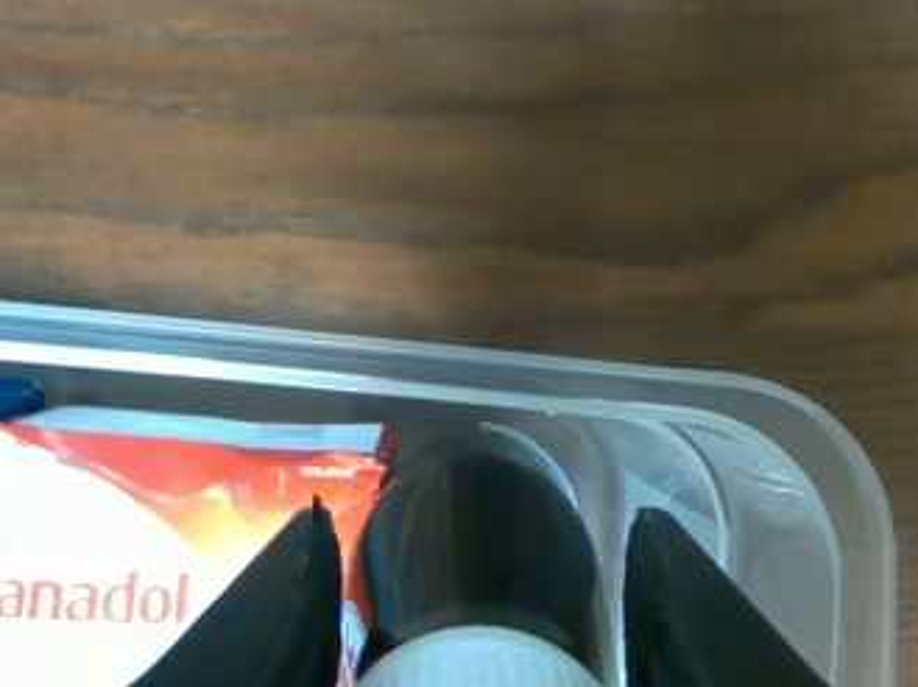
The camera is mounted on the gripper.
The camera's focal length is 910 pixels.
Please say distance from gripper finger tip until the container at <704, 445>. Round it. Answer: About 11cm
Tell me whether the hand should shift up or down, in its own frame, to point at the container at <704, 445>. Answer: Down
